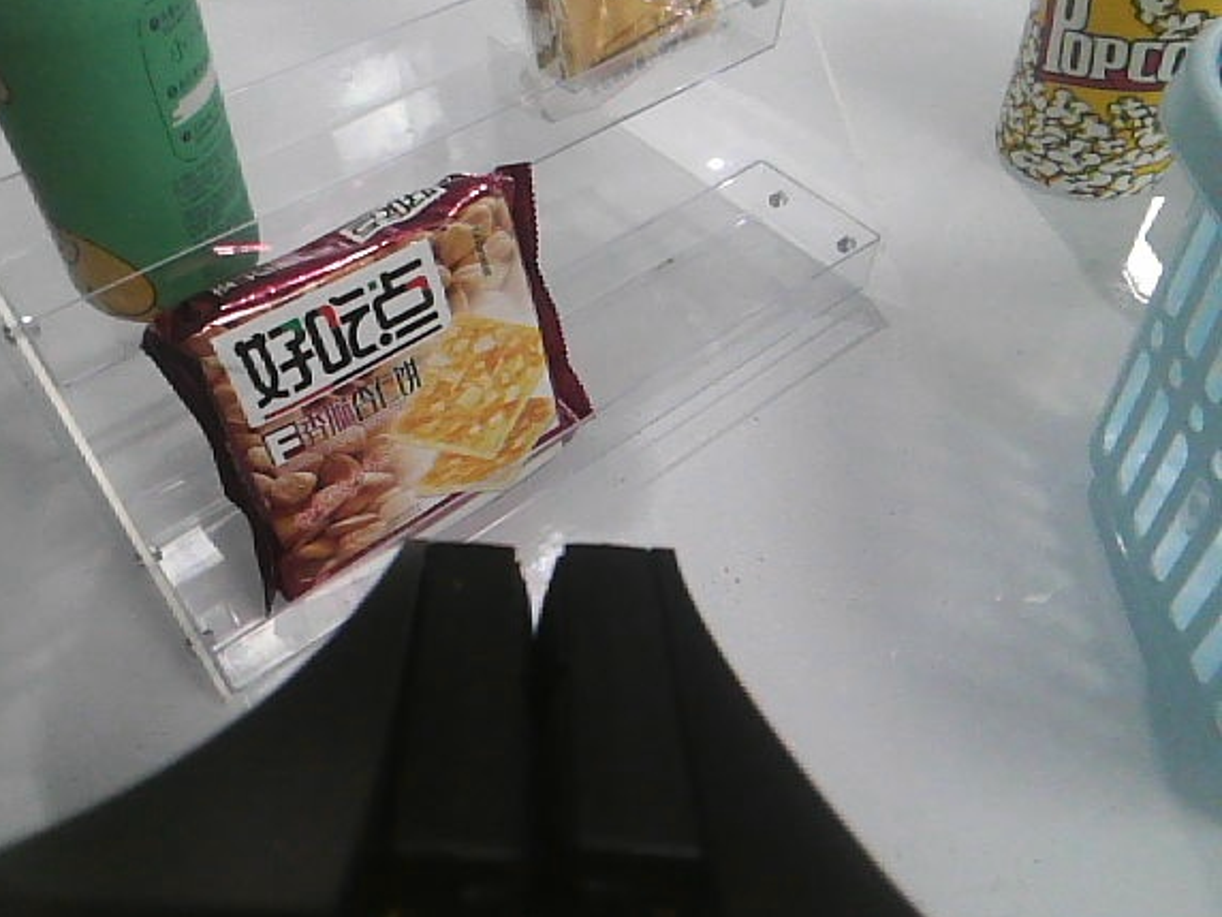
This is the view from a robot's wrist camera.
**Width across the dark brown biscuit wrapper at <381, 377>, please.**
13.8 centimeters.

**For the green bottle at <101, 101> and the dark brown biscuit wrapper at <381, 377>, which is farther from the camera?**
The dark brown biscuit wrapper.

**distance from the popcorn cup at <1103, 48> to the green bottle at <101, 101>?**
44.1 centimeters.

